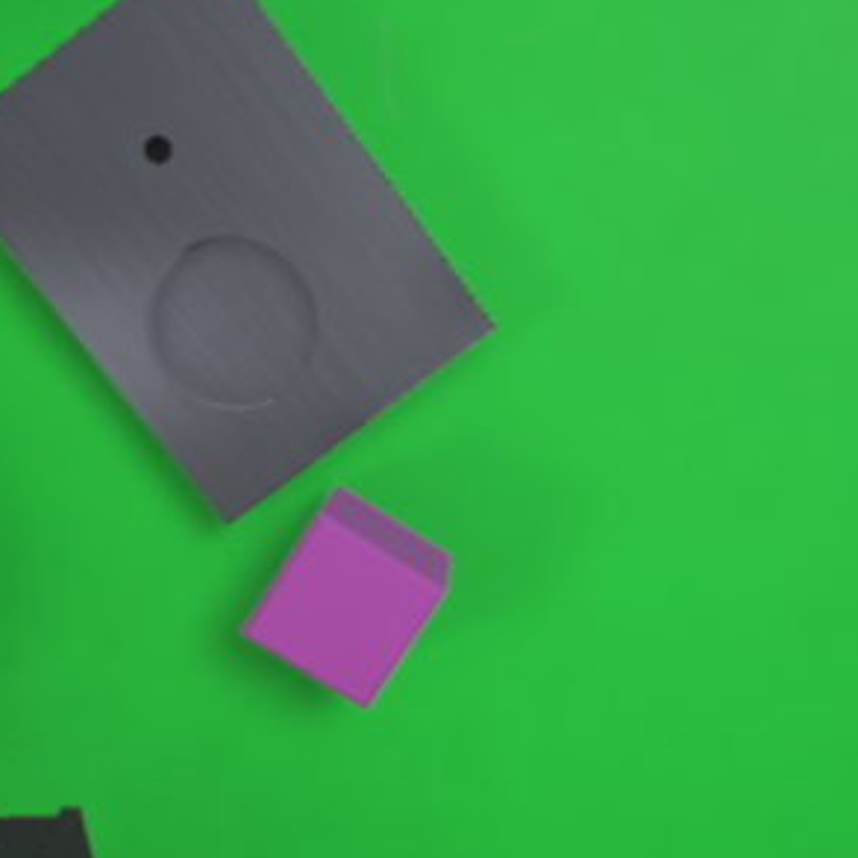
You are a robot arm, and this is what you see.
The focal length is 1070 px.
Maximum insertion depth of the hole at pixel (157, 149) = 1.1 centimeters
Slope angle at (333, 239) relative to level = 0°
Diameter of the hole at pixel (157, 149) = 0.6 centimeters
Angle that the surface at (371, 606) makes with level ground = 0°
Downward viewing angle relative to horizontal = 81°
